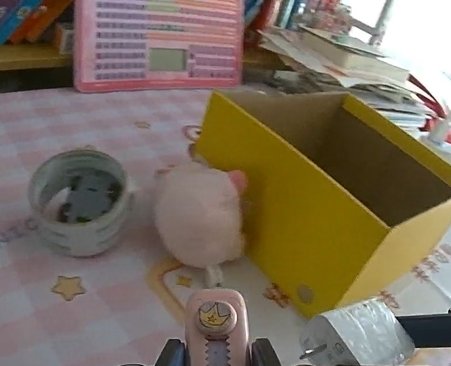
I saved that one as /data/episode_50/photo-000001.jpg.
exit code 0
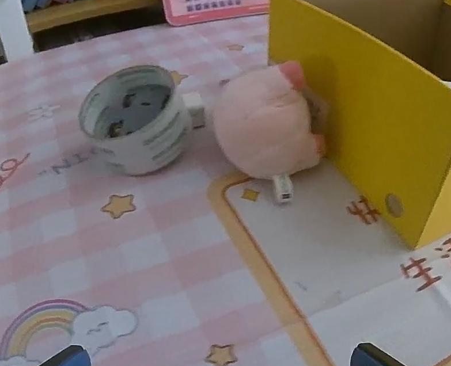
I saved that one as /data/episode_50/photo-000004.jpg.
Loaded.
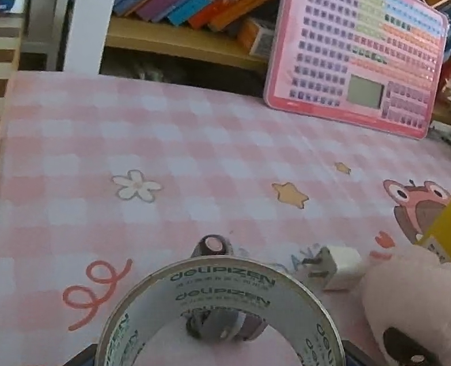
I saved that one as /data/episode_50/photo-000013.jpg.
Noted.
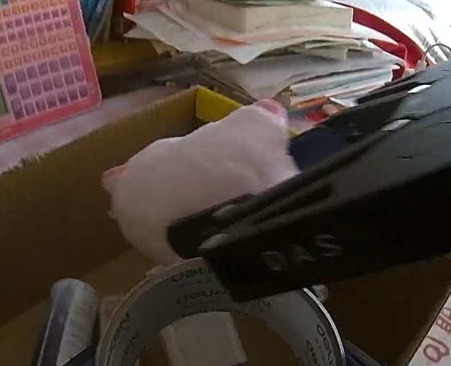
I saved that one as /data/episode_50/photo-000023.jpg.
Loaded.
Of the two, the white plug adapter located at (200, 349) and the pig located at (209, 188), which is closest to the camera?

the pig

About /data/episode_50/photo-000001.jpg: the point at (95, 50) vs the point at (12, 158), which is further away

the point at (95, 50)

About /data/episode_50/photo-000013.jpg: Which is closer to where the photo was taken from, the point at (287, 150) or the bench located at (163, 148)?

the bench located at (163, 148)

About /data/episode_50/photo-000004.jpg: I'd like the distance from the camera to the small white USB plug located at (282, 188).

0.309 m

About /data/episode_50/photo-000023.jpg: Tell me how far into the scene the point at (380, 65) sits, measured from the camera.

0.608 m

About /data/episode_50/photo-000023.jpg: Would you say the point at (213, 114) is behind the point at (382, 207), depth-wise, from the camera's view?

yes

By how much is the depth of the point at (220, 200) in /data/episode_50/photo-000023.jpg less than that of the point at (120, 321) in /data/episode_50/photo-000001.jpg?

0.135 m

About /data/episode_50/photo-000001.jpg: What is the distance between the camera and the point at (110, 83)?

0.630 m

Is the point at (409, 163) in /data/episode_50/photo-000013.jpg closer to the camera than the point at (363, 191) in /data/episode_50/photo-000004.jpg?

no

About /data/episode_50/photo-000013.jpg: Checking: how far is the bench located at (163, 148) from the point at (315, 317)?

0.279 m

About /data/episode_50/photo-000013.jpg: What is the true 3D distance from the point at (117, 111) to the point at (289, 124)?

0.209 m

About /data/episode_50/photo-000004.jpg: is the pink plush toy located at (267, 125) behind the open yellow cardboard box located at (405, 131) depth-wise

yes

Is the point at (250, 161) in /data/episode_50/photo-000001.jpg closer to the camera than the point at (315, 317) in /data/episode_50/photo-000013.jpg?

no

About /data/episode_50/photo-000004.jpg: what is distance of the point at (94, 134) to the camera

0.329 m

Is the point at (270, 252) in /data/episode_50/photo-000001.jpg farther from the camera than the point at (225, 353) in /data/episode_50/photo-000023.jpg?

yes

